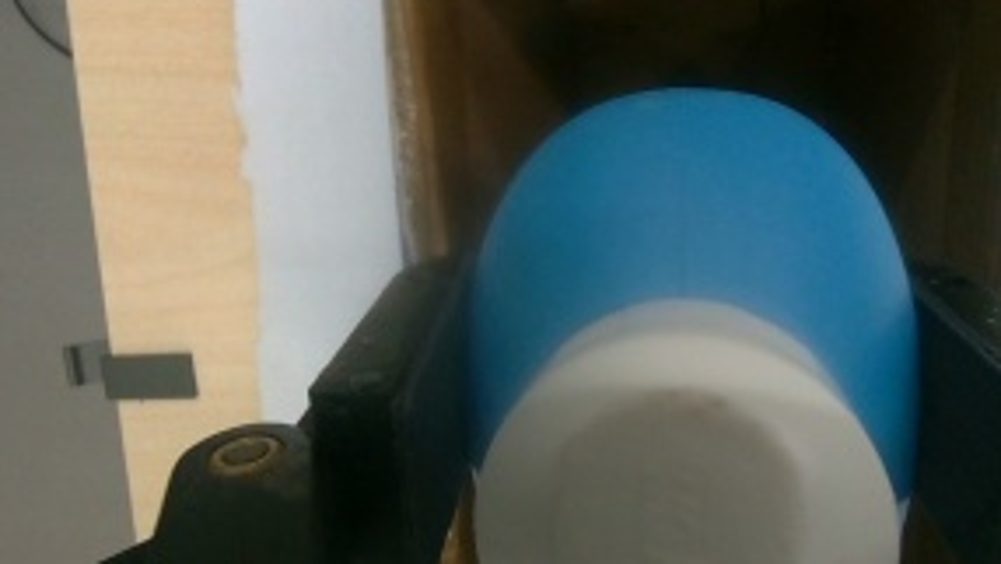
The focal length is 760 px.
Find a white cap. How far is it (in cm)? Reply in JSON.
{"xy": [687, 527], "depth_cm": 6.7}
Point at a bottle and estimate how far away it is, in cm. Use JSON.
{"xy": [691, 352], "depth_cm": 6.7}
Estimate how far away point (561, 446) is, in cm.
6.7
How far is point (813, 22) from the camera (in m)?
0.261
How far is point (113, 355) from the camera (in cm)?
34.3
